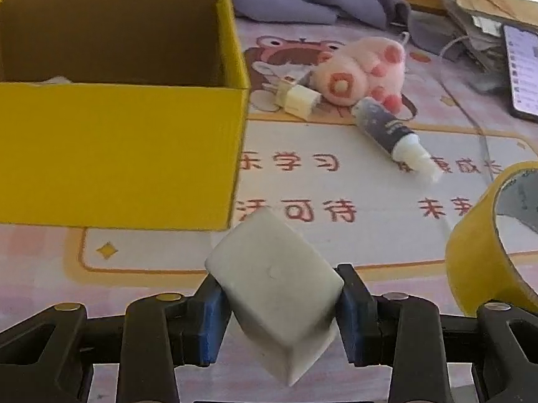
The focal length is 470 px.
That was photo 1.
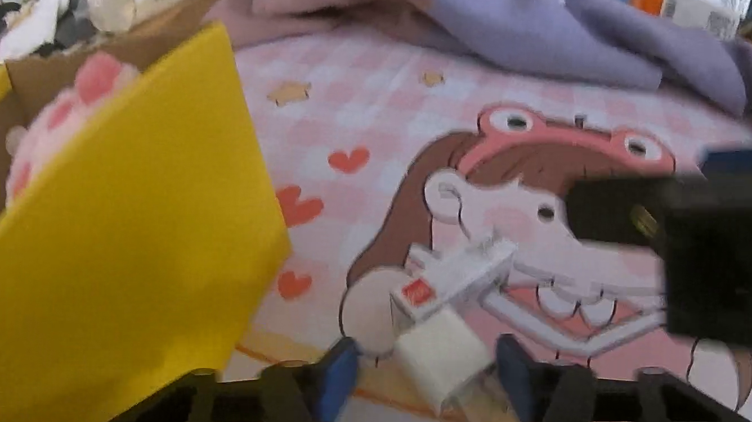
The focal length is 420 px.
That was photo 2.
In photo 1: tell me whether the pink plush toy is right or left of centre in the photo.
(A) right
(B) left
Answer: (A)
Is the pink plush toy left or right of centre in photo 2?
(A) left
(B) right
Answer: (A)
